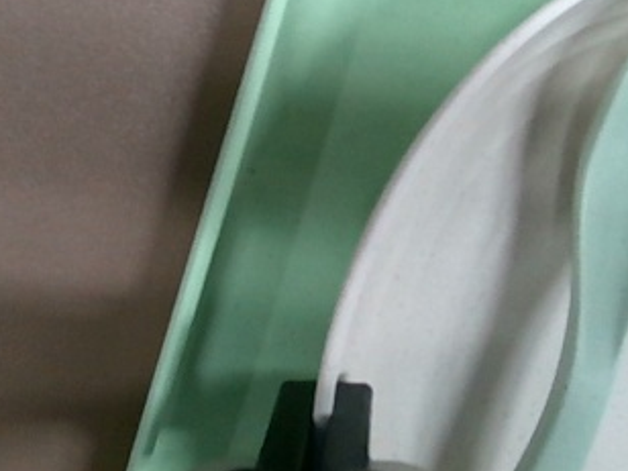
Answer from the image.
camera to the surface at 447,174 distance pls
Its depth is about 6 in.

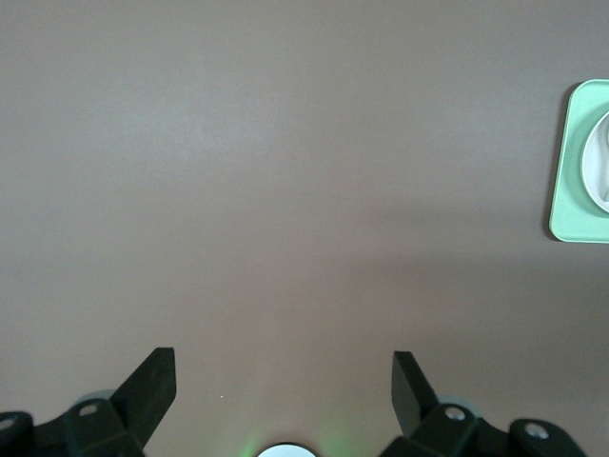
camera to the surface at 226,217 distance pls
Its depth is about 25 in.

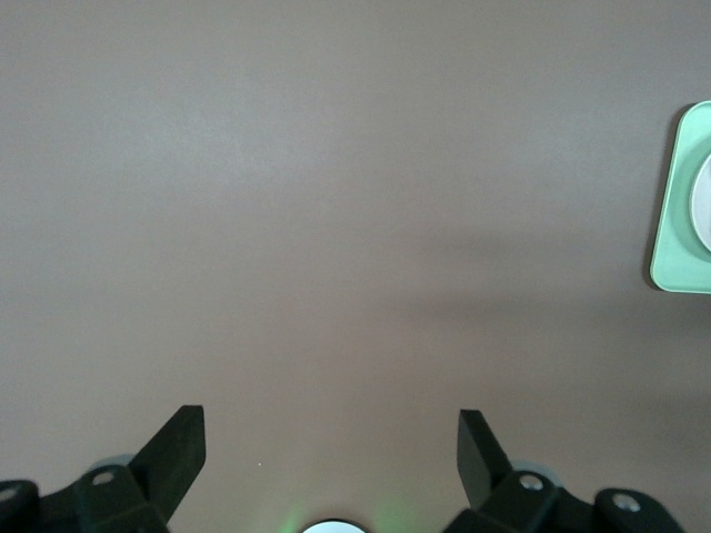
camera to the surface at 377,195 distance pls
Its depth is about 24 in.

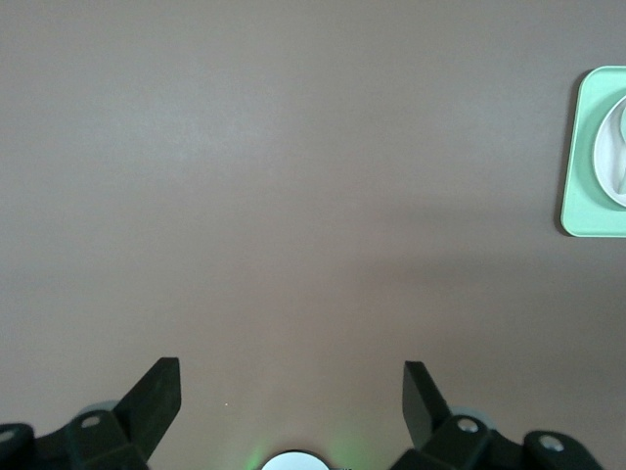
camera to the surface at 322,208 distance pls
Its depth is about 25 in.

